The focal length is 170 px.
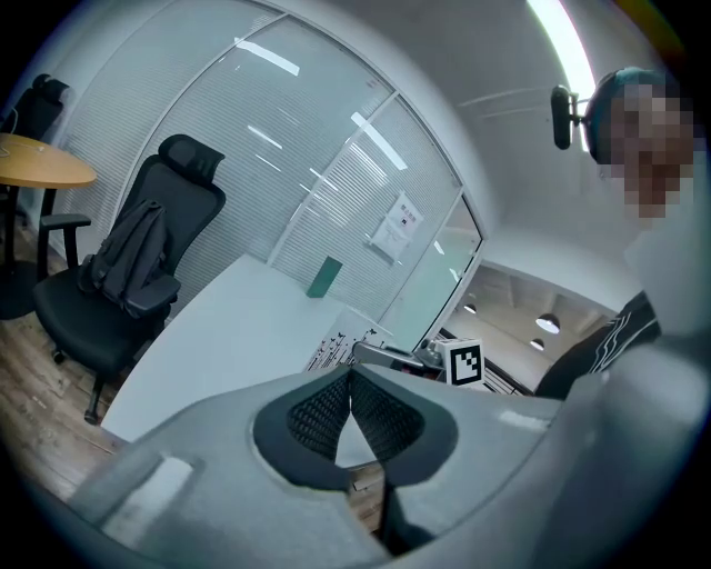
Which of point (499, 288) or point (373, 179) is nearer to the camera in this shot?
point (373, 179)

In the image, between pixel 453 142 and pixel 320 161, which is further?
pixel 453 142

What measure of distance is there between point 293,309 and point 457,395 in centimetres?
67.3

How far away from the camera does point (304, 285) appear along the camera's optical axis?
1089mm

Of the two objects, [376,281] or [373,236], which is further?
[376,281]

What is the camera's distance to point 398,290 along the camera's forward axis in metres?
1.51

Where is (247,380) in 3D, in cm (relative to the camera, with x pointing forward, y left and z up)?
(25.5, 19.7, -18.4)

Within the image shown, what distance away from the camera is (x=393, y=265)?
4.569ft

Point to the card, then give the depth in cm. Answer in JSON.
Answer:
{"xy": [338, 348], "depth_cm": 24.8}

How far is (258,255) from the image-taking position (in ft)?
3.11

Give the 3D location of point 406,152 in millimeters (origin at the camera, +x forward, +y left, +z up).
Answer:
(1096, -413, 1013)

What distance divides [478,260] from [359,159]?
6.366 ft

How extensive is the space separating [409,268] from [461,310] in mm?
5029

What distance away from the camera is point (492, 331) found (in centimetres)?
414.8

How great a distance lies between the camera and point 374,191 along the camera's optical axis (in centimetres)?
111.1

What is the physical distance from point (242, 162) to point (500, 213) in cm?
295.3

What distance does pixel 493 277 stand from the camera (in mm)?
3666

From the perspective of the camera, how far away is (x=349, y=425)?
0.28 m
